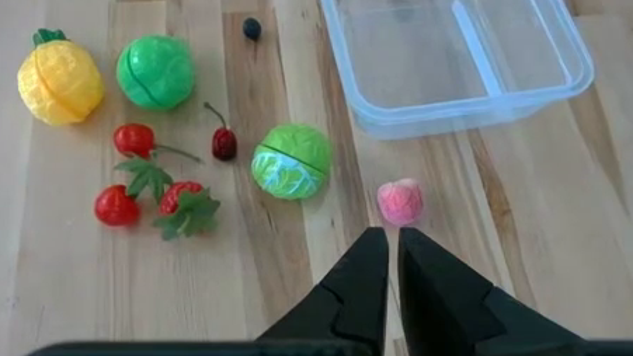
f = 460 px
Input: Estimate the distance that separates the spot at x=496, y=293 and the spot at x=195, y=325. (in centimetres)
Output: 24.7
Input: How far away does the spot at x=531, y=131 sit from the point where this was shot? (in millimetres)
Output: 345
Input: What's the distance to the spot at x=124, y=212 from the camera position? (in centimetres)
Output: 29.9
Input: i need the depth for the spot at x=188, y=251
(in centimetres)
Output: 30.1
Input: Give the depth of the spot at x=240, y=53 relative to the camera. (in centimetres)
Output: 36.2
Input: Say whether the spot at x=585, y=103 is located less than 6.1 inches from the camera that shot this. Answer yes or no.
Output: no
